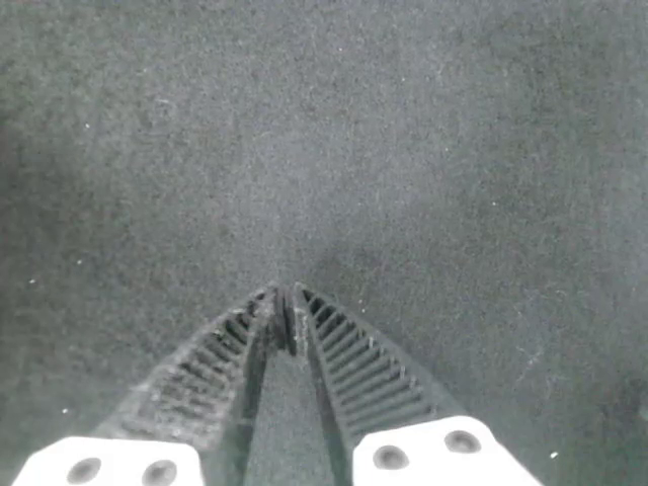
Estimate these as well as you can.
1. Depth ordering question: the spot at pixel x=134, y=470 in front of the spot at pixel x=343, y=78 relative to the camera?
yes
2. Find the distance between the spot at pixel x=295, y=366 and the camera. Measure in centimeters. Leave out the unit.
14.3
3. Please compute the straight-line distance between the spot at pixel x=107, y=143 and the spot at pixel x=608, y=395. Measure in centimeters. Leave out the unit.
18.0
4. Find the distance between the spot at pixel x=620, y=31 and the camera. Measure in centimeters. Leave out the unit.
15.7
5. How far from the camera would you say the spot at pixel x=608, y=395 is in centimeters? Leave out the unit.
15.0
6. What depth does the camera see the spot at pixel x=504, y=320 at in centimeters? Leave out the unit.
14.9
7. How far does the spot at pixel x=107, y=143 lie from the point of view of this shot in centimeters? Leave out the unit.
14.5
